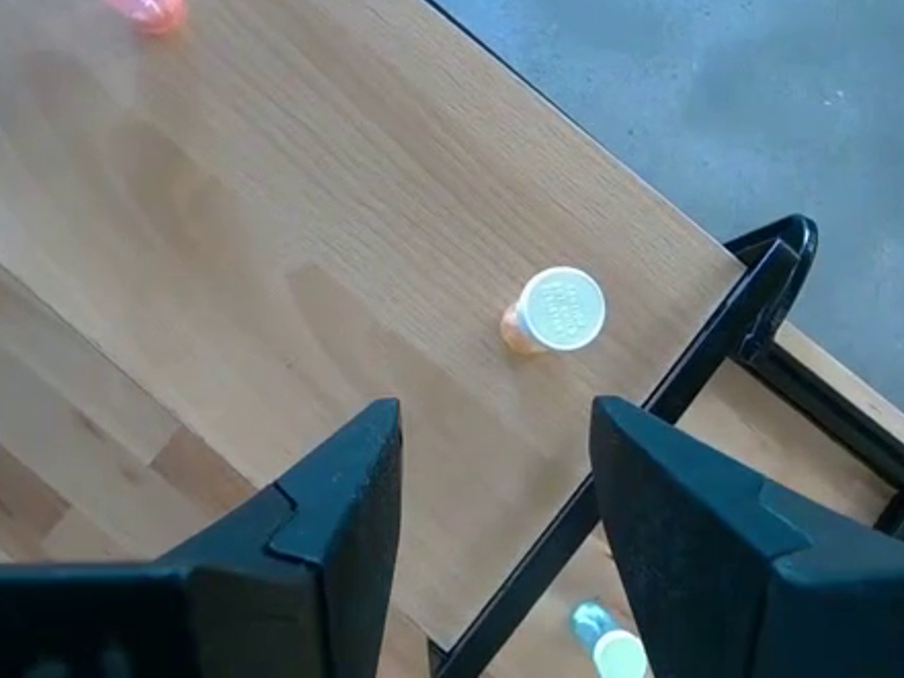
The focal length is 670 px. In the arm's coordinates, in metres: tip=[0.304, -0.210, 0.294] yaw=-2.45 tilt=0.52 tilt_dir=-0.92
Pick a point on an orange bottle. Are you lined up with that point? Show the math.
Orange bottle: pixel (556, 318)
Going straight down, the gripper lands at: (461, 422)
Error right in the image ≈ 0.027 m
Error up in the image ≈ 0.032 m
Image right, in the arm's axes = (cos(yaw), sin(yaw)) = (cos(-2.45), sin(-2.45)) = (-0.770, -0.638)
Image up, in the arm's axes = (-sin(yaw), cos(yaw)) = (0.638, -0.770)
Move = error right · image right + error up · image up = 0.027 · (-0.770, -0.638) + 0.032 · (0.638, -0.770) = (0.000, -0.042) m
New position = tip + move = (0.304, -0.210) + (0.000, -0.042) = (0.304, -0.252) m
Length of the move = √(0.000² + (-0.042)²) = 0.042 m
Lined up (within 0.02 m)? 0.042 ≥ 0.02, so no
